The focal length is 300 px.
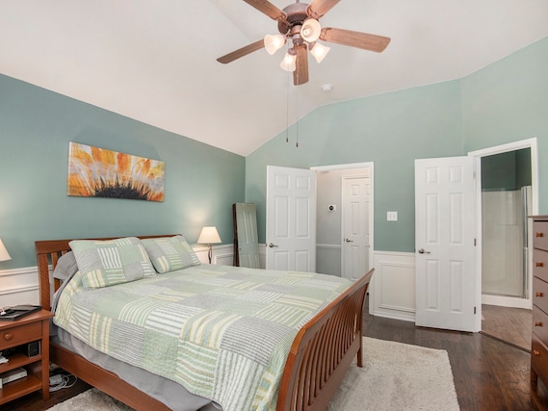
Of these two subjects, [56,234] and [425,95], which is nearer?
[56,234]

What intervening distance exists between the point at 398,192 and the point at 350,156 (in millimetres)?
831

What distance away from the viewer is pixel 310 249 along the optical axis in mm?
4501

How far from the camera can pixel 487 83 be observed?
134 inches

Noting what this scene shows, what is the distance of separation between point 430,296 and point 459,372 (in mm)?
1216

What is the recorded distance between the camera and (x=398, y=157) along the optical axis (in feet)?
13.3

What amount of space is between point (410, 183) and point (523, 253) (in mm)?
1978

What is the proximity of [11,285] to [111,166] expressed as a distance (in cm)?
131

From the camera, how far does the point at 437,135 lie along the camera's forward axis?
12.7ft

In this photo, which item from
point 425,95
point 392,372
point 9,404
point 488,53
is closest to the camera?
point 9,404

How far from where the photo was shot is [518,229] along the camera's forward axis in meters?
4.35

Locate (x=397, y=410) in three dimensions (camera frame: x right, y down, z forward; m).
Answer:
(0.80, 1.34, 1.98)

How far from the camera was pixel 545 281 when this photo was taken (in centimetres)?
204

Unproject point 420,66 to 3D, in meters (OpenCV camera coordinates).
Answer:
(1.69, -1.60, 3.51)

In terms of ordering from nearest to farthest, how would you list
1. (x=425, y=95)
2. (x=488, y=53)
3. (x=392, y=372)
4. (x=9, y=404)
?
(x=9, y=404) < (x=392, y=372) < (x=488, y=53) < (x=425, y=95)

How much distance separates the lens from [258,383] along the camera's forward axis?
4.23 ft

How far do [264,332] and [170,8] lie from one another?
2.51 metres

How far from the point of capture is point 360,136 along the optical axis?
4289 mm

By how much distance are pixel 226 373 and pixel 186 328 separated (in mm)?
331

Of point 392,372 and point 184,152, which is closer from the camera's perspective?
point 392,372

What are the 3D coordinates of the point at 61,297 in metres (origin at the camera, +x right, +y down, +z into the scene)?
(-1.60, 0.70, 2.18)

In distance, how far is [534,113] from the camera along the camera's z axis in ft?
9.35

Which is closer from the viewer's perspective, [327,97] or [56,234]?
[56,234]
